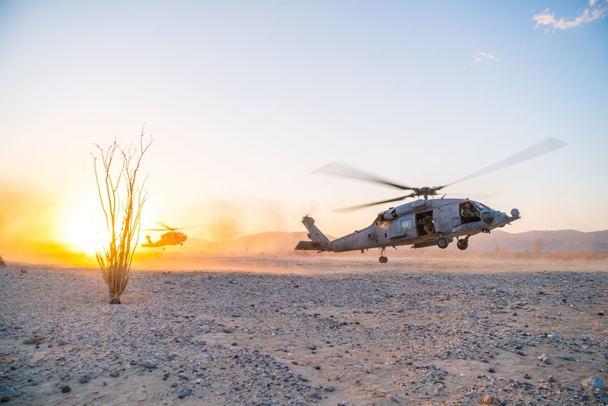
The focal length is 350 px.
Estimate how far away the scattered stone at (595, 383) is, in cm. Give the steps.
Opposite edges: (582, 382), (605, 385)
True size ~ 37.8 cm
Size in the image = sqrt((605 - 582)**2 + (385 - 382)**2) = 23 px
Depth = focal length * true size / size in the image = 350 * 37.8 / 23 = 575.2 cm
